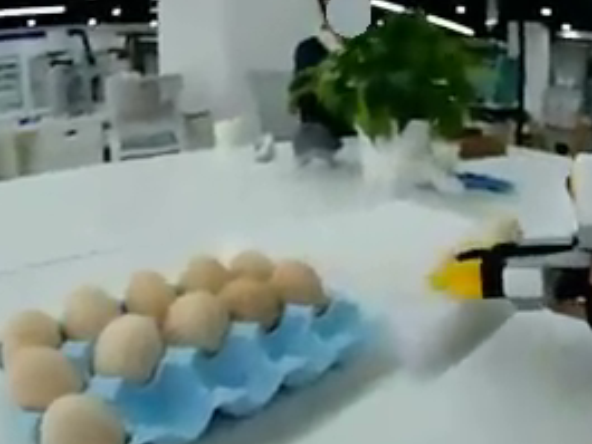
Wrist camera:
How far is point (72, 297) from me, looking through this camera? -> ~285 mm.
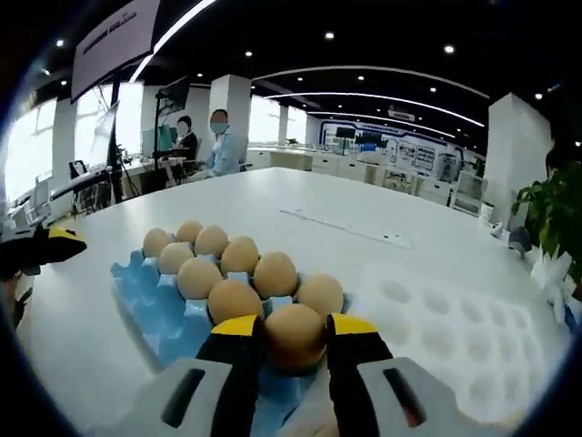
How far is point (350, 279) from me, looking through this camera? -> ~233 mm.
